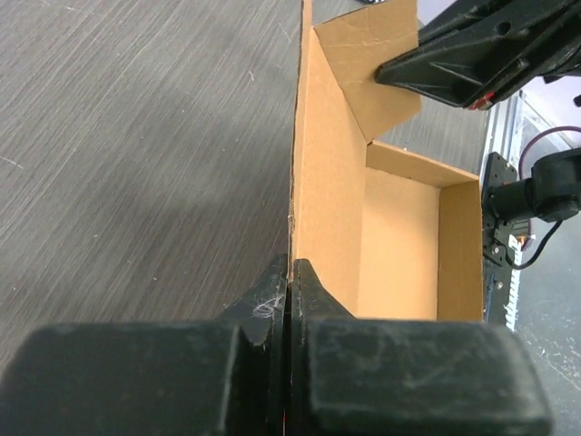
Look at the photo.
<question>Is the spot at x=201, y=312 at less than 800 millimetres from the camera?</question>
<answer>Yes</answer>
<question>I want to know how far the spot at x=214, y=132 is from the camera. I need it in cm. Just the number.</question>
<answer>38.5</answer>
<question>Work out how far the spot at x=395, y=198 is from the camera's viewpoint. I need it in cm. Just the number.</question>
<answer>39.8</answer>
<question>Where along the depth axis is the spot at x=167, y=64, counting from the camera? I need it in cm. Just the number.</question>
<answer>37.6</answer>
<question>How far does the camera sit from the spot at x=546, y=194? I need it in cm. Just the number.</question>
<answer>48.7</answer>
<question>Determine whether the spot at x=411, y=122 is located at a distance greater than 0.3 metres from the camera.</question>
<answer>Yes</answer>
